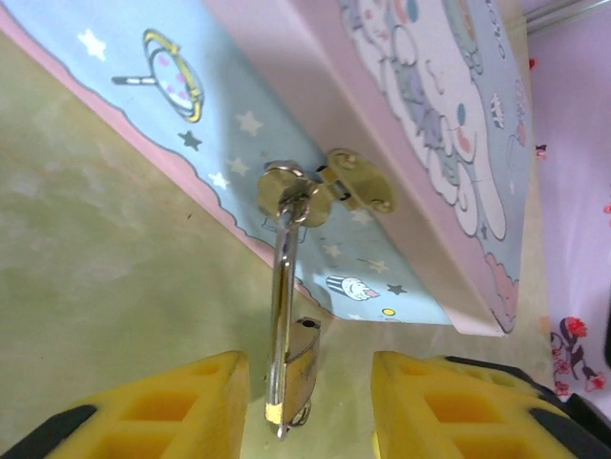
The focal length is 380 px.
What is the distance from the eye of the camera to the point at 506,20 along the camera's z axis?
535 mm

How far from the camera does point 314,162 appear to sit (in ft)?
0.298

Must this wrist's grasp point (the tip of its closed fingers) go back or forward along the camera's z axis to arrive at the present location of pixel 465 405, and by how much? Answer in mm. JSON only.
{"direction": "back", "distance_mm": 25}

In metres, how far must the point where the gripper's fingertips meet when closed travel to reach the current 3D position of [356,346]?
0.097

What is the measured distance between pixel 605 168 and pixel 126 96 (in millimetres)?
705

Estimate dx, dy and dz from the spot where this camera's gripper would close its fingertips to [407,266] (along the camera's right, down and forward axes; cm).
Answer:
(2.9, -1.9, 1.6)

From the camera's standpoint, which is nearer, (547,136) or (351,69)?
(351,69)

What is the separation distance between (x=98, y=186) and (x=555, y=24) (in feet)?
2.724

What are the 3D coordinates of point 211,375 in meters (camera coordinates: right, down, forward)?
(-0.019, 0.030, 0.076)

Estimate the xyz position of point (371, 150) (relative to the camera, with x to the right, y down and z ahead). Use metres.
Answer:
(0.014, -0.017, 0.079)

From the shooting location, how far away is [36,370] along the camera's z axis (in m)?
0.090

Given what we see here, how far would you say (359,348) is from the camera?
7.36 inches

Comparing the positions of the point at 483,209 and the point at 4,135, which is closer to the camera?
the point at 4,135

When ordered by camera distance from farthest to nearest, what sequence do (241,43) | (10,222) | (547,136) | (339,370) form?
(547,136)
(339,370)
(10,222)
(241,43)

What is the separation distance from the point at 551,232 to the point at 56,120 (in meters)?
0.690

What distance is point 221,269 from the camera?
13.2cm

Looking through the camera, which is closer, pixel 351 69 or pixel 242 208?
pixel 351 69

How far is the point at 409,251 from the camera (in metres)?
0.102

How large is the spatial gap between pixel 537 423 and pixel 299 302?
0.351ft

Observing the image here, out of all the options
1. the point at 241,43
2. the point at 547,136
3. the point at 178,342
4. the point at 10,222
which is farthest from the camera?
the point at 547,136

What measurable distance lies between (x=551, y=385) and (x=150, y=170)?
1.892 feet

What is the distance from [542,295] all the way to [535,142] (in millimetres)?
293

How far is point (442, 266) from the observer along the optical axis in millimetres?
102

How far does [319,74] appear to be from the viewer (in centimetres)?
6.8

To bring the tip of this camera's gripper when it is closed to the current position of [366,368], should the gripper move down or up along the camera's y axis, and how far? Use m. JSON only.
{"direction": "down", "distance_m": 0.041}

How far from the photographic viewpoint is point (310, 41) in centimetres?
6.4

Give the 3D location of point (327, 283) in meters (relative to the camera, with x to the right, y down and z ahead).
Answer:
(0.009, 0.021, 0.143)
